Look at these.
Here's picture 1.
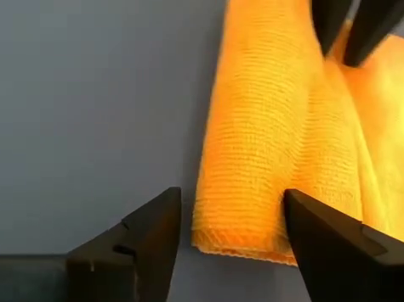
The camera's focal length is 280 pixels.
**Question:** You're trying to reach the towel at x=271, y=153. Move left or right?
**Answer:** right

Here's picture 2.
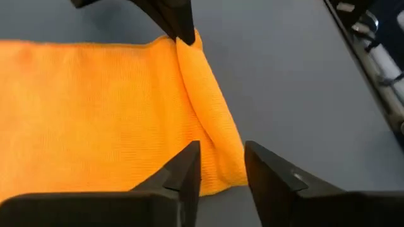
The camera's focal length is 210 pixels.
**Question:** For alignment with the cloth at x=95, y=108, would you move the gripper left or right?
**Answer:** left

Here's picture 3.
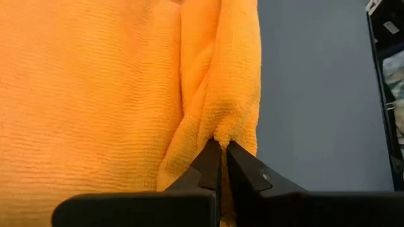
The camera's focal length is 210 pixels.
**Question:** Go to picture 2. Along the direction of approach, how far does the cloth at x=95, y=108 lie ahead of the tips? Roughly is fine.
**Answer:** 2 inches

